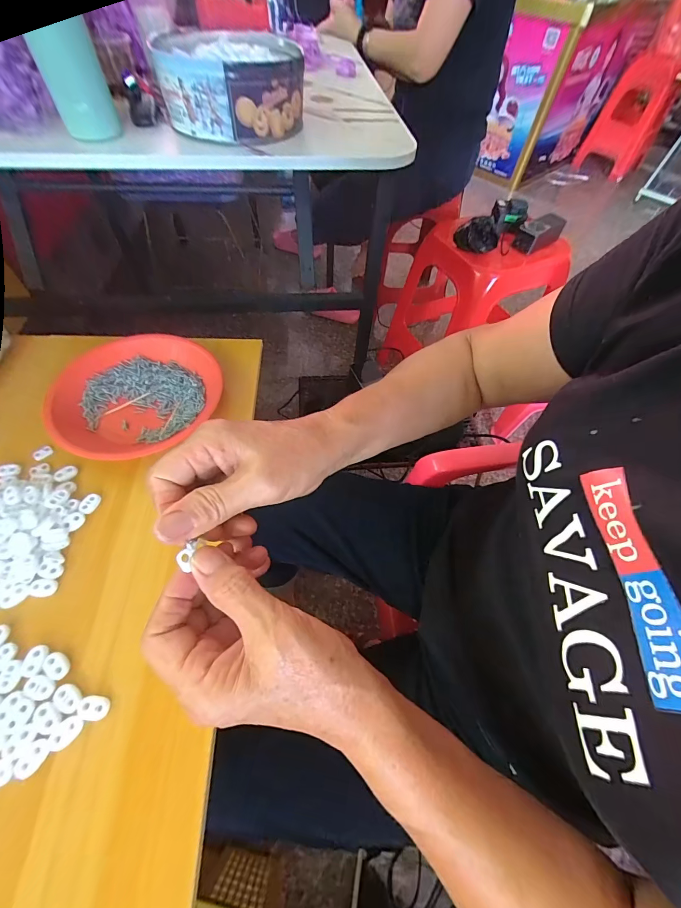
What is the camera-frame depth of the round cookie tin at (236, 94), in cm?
48.7
